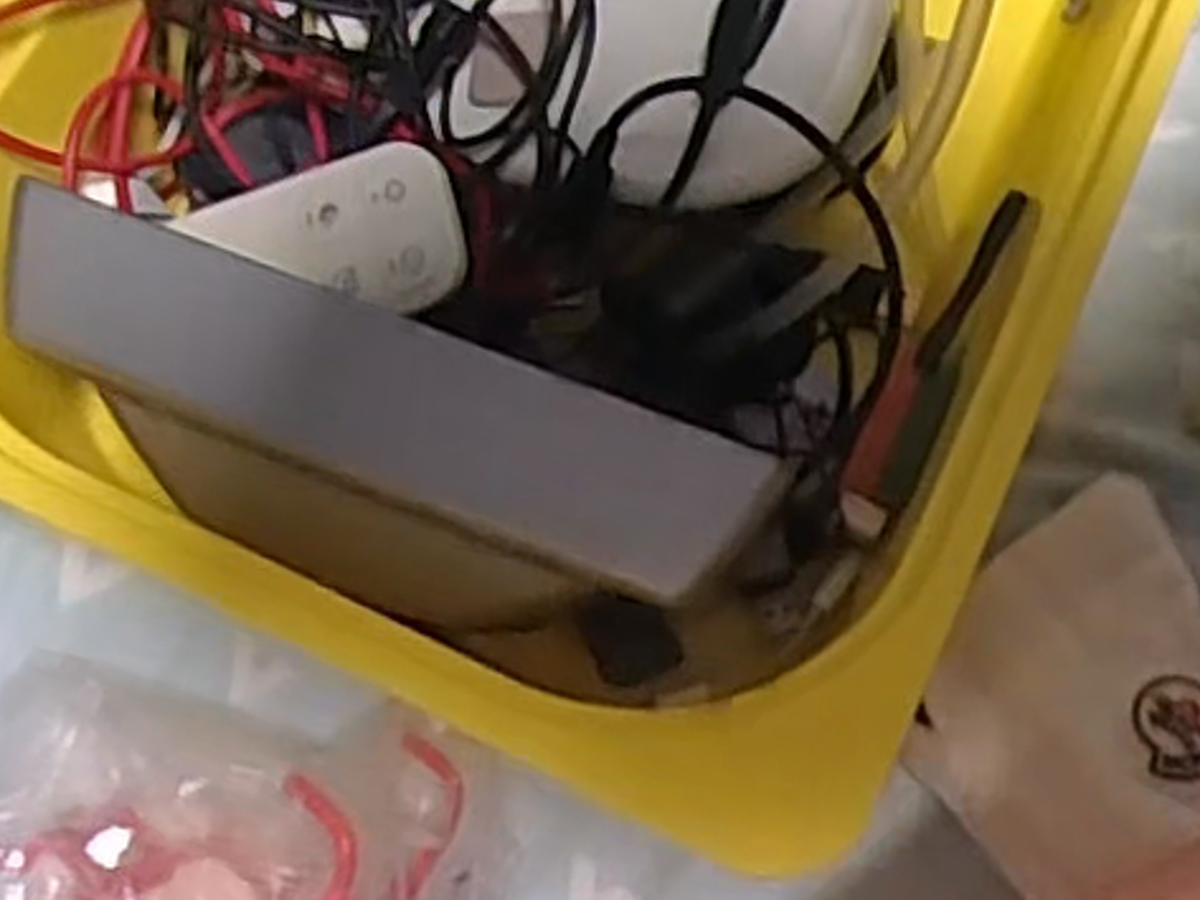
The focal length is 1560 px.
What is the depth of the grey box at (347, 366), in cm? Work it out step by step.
Endpoints: (10, 265), (744, 541)
True size ~ 19.6 cm
Apparent size = sqrt((744 - 10)**2 + (541 - 265)**2) = 784 px
Depth = focal length * true size / apparent size = 1560 * 19.6 / 784 = 39.0 cm
